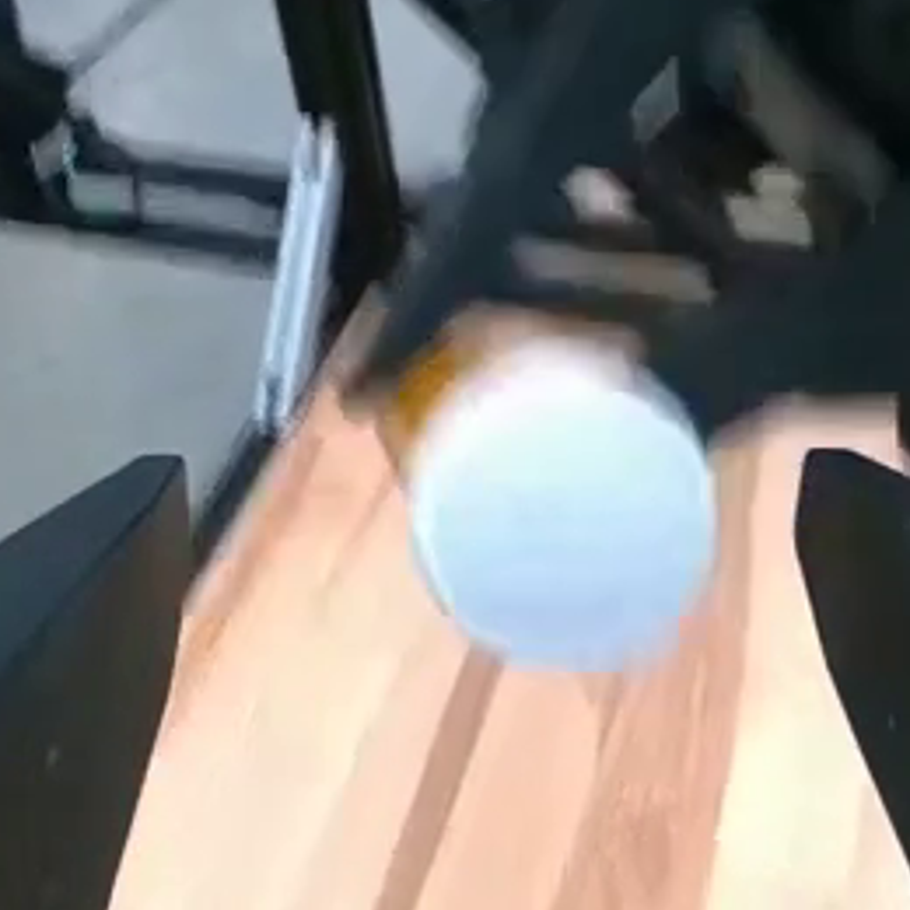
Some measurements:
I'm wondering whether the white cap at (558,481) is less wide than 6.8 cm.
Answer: Yes.
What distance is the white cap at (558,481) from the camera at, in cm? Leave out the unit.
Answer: 10.2
